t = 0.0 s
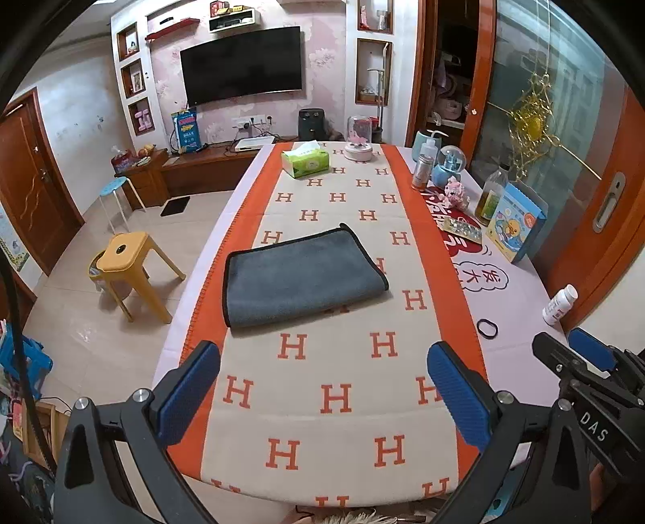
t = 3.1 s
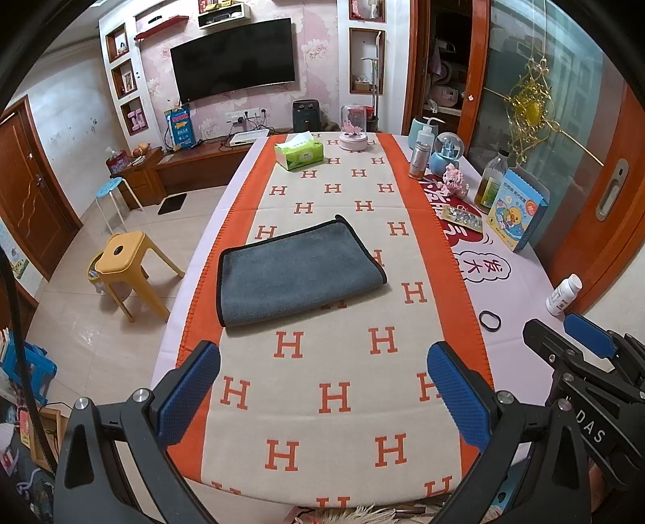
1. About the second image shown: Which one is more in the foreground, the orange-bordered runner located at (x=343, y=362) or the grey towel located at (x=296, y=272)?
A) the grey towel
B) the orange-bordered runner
B) the orange-bordered runner
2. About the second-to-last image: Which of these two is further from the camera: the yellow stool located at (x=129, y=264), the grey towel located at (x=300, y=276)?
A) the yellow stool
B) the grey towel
A) the yellow stool
